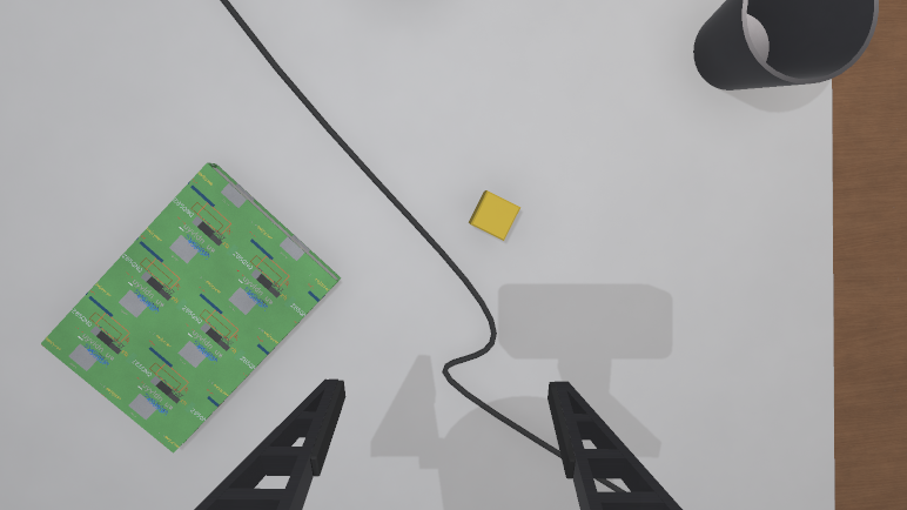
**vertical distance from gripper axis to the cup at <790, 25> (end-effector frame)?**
up 0.128 meters

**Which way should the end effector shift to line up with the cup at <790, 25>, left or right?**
right

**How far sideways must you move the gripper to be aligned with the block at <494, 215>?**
right 0.029 meters

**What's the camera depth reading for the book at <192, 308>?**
0.344 meters

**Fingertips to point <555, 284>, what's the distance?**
0.215 meters

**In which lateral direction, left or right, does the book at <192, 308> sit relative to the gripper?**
left

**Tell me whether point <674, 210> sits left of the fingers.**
no

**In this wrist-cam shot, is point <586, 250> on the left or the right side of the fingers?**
right

